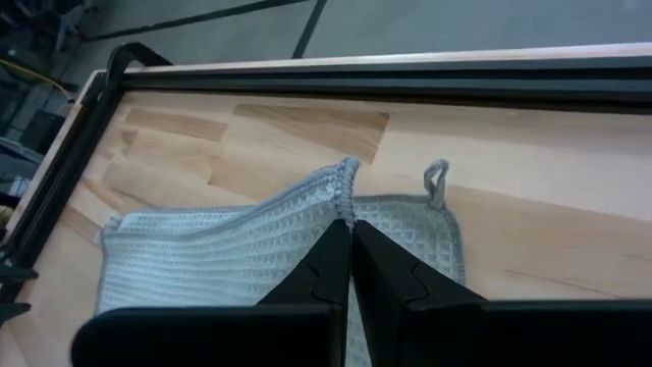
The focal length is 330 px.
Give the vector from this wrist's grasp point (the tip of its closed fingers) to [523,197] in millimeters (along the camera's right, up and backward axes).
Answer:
(94, 11, -65)

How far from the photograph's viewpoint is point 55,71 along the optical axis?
3.873 meters

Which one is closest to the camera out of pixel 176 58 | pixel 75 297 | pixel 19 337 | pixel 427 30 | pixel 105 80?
pixel 75 297

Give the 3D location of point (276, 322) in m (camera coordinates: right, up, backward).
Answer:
(-0.005, -0.015, -0.035)

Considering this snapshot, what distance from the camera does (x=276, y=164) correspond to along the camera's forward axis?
0.910 ft

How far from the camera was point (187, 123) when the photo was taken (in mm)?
375

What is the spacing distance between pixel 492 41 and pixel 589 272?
1.244 m

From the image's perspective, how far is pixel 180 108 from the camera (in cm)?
39.6

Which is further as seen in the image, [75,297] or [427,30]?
[427,30]

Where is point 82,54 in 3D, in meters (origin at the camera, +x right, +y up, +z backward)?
(-2.808, 1.480, -3.820)

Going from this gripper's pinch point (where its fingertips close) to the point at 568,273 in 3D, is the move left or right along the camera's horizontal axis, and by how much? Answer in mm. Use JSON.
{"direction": "right", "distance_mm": 103}

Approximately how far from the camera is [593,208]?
15.6 cm

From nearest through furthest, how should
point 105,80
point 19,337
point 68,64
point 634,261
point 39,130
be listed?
point 634,261, point 19,337, point 105,80, point 39,130, point 68,64

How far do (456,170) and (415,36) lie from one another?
1.339 metres

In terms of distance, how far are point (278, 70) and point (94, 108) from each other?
36.5cm

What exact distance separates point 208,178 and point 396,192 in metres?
0.190

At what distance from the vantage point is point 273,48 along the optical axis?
6.164 feet

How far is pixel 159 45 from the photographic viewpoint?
2790 millimetres

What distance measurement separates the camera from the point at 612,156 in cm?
15.9

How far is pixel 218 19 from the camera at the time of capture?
237.3cm

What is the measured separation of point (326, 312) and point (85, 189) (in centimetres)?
53.6

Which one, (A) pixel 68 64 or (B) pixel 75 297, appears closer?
(B) pixel 75 297

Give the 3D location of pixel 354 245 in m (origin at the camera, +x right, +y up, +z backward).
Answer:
(0.008, -0.017, -0.092)

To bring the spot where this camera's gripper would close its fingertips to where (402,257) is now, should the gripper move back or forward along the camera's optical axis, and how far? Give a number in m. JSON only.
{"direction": "back", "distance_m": 0.032}

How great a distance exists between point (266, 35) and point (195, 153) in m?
1.838

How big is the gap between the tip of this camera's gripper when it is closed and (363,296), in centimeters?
2.3

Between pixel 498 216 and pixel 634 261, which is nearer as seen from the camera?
pixel 634 261
